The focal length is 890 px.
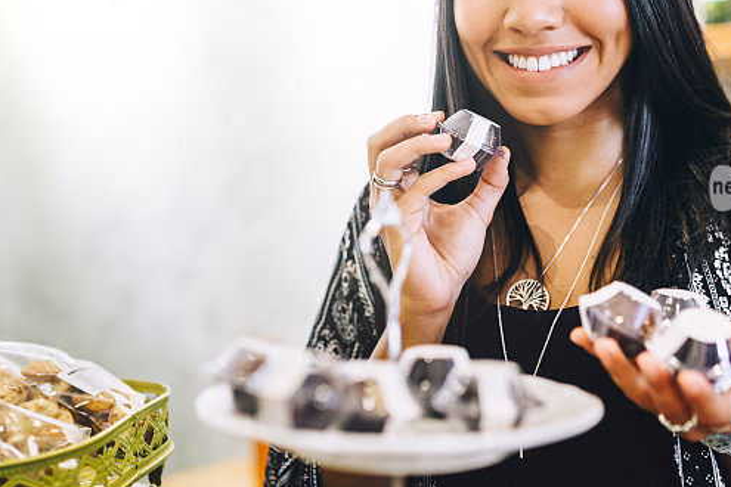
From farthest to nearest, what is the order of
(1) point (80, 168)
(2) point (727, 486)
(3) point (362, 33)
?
(1) point (80, 168)
(3) point (362, 33)
(2) point (727, 486)

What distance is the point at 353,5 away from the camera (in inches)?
102

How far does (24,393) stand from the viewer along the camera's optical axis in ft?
2.90

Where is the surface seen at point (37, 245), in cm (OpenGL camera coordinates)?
(-109, 0, -310)

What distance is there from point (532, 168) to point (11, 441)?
757mm

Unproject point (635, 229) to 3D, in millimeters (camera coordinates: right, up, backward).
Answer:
(347, 17, -1121)

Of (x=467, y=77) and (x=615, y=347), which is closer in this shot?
(x=615, y=347)

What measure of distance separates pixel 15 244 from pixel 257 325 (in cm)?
95

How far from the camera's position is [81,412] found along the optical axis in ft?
2.87

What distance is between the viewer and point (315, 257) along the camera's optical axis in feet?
8.71

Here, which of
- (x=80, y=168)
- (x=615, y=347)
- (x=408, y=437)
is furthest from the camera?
(x=80, y=168)

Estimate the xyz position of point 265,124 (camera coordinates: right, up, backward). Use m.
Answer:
(-0.31, 0.37, -2.77)

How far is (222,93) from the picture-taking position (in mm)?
2807

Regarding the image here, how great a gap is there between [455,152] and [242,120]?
2062 mm

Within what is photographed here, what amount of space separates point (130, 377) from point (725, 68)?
197 cm

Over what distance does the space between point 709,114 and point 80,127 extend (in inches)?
92.5

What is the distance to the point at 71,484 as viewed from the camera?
0.78 metres

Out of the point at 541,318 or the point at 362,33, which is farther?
the point at 362,33

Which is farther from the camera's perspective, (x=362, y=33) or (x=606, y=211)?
(x=362, y=33)

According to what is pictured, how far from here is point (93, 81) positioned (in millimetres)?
2979

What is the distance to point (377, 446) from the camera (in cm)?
44

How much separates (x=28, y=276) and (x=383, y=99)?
4.57 feet

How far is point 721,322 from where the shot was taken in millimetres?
570
